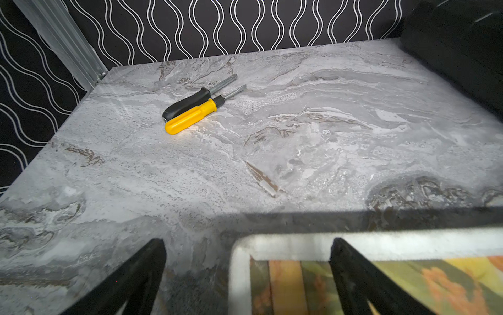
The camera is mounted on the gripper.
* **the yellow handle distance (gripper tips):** 18.6 cm
